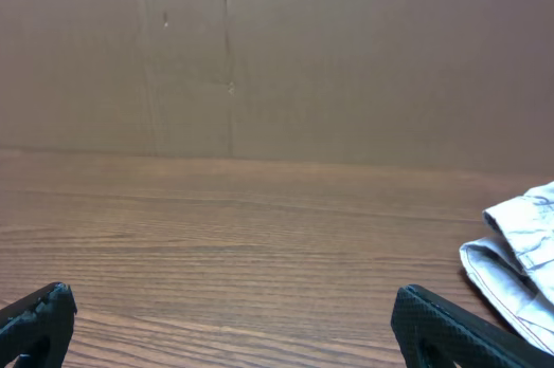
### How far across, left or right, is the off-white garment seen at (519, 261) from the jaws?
Right by 0.252 metres

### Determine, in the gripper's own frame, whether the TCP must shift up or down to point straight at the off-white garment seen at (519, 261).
Down

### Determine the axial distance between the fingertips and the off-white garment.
0.172 metres

